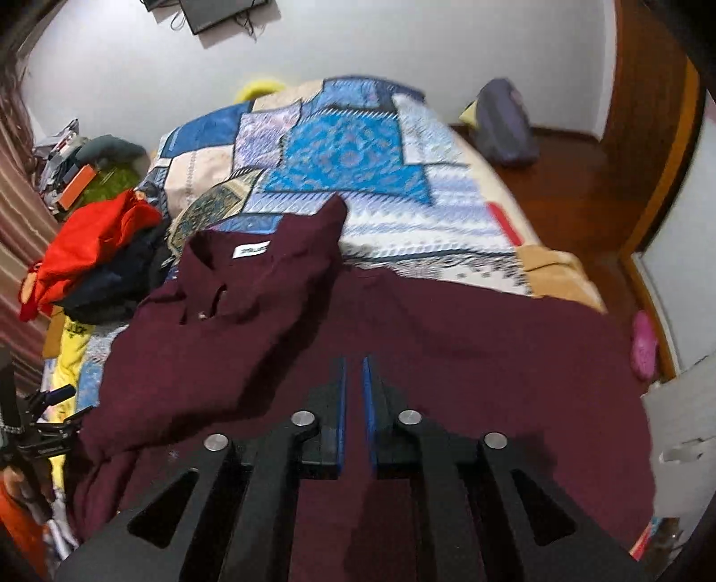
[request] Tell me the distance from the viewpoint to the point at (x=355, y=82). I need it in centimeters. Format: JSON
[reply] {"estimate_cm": 55.0}
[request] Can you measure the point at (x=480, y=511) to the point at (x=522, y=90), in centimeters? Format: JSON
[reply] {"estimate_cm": 175.0}
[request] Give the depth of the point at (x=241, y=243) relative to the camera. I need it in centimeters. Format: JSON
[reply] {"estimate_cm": 32.2}
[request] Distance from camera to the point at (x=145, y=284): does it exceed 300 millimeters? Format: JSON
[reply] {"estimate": true}
